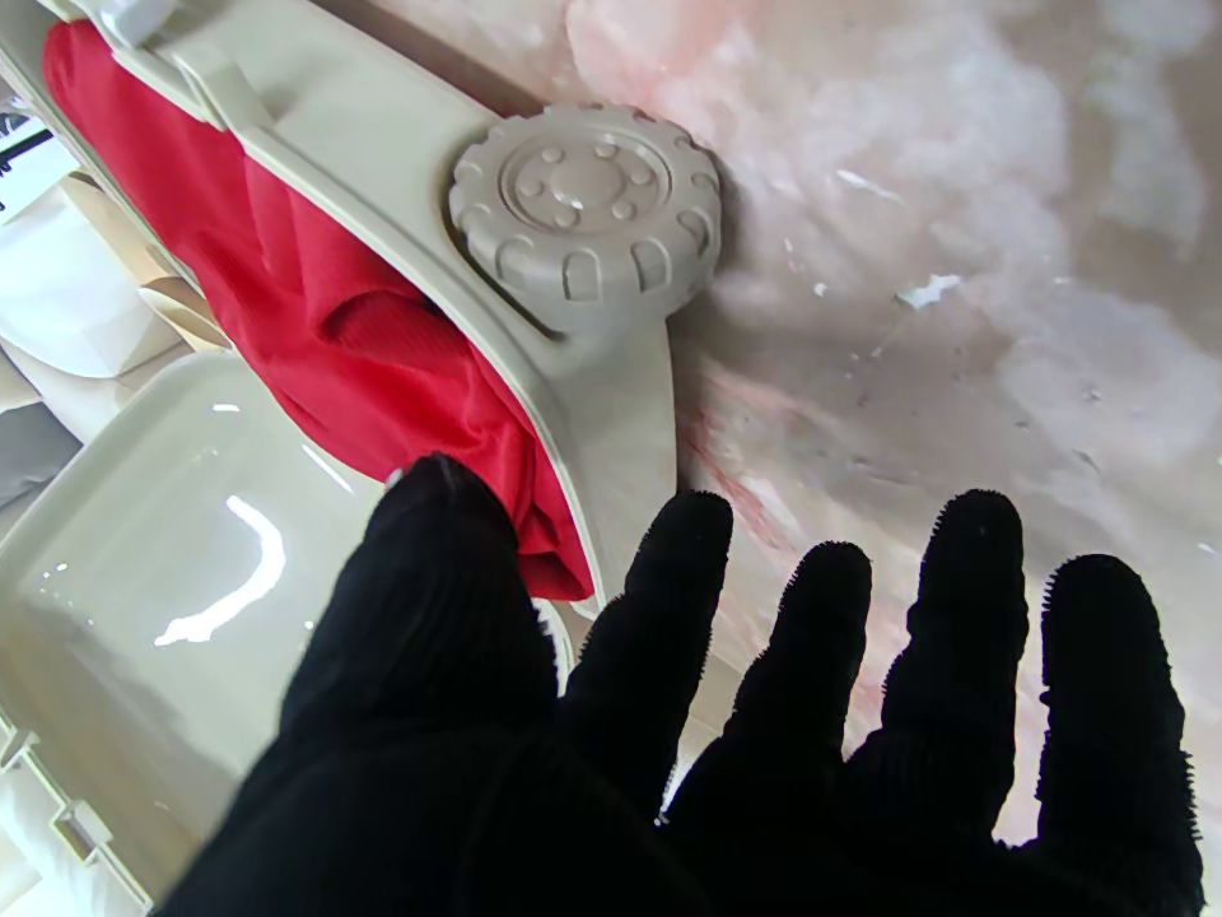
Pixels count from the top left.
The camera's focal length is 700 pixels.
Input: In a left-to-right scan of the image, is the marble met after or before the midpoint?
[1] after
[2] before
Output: 1
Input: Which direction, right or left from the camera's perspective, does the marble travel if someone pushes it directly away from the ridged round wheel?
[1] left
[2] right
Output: 2
